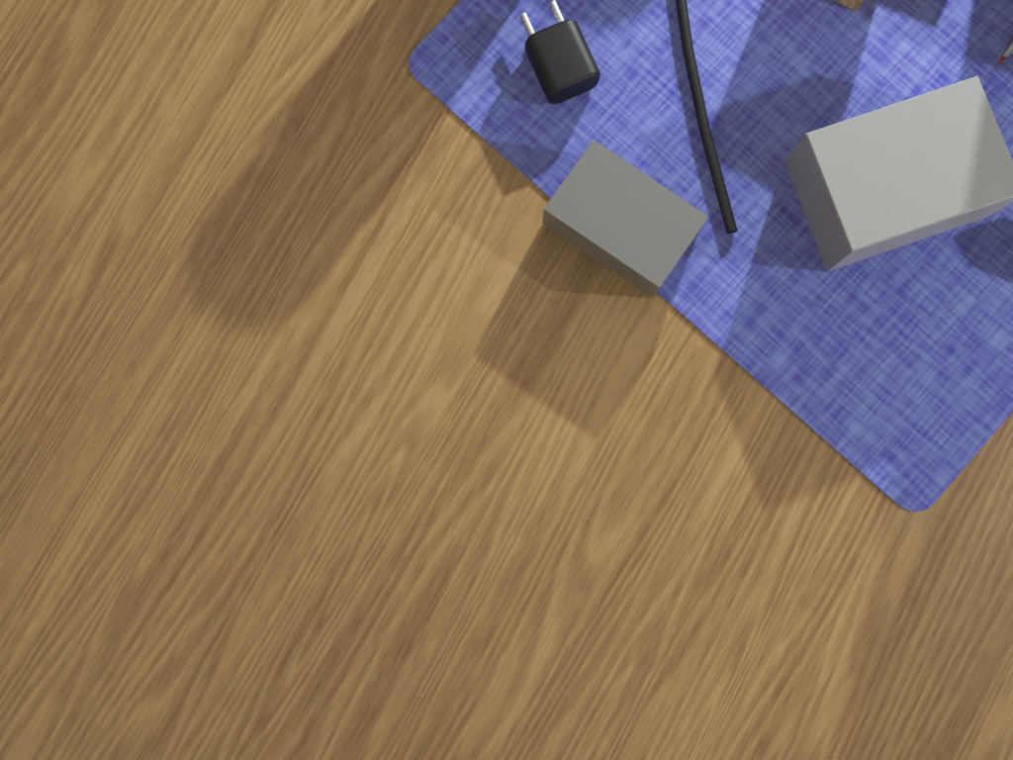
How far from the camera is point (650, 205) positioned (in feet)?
2.177

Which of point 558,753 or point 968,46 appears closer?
point 558,753

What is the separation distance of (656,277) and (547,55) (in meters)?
0.145

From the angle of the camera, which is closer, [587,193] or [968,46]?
[587,193]

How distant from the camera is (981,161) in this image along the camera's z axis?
0.647 m

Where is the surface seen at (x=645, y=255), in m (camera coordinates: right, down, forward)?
(0.078, -0.070, 0.660)

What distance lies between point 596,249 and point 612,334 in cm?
5.1

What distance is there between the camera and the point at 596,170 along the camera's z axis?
2.186 ft

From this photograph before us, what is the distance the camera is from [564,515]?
0.673 meters

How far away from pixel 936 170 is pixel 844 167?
0.050m

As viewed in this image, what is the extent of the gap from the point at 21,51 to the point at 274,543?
1.095 feet

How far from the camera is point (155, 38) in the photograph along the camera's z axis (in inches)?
27.93

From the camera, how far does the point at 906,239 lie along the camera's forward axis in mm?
670

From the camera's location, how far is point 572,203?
66.4cm

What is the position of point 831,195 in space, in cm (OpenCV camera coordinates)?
(17.8, -10.1, 64.4)

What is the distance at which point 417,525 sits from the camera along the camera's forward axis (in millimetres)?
672
